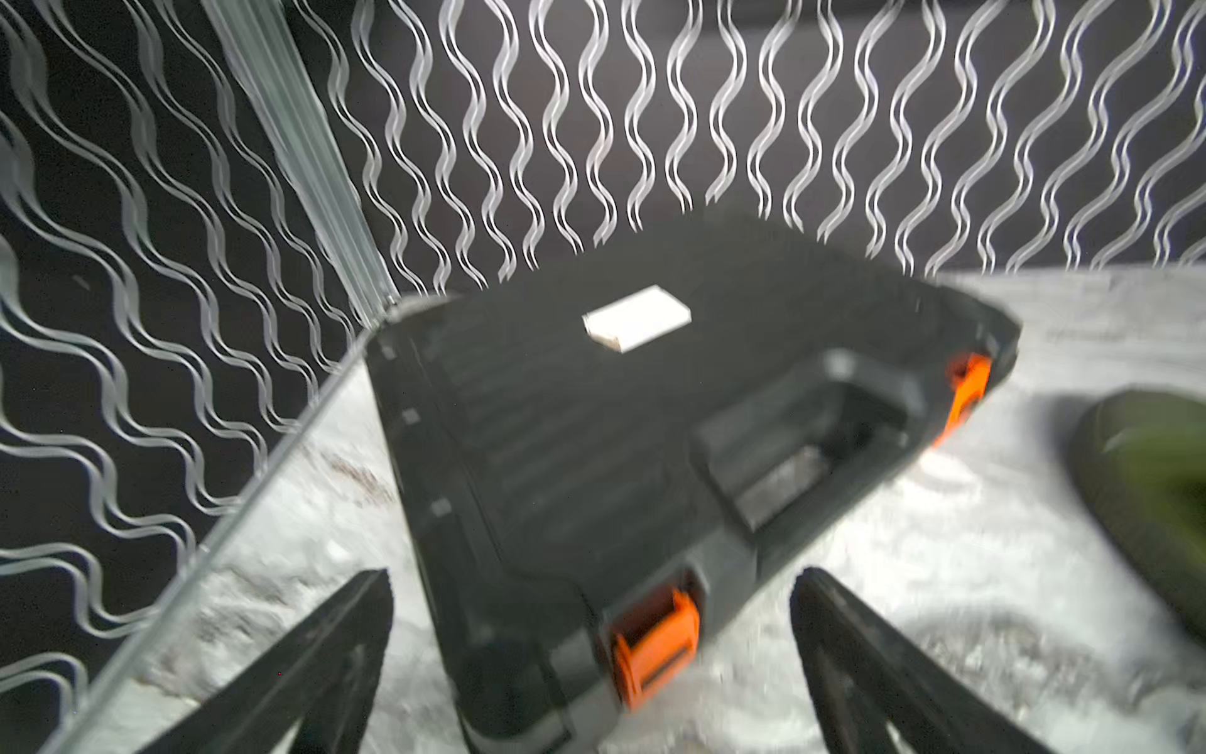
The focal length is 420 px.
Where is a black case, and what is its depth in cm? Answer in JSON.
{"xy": [580, 462], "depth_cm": 20.2}
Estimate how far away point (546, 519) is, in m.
0.18
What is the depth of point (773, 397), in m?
0.23
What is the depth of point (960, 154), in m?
0.41
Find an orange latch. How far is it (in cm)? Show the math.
Pixel: (659, 655)
Endpoints: (617, 680), (698, 612)
Size in the image = sqrt((698 - 617)**2 + (680 - 612)**2) = 106 px
Real size ~ 3.9 cm
Depth = focal length * real size / size in the image = 420 * 3.9 / 106 = 15.5 cm
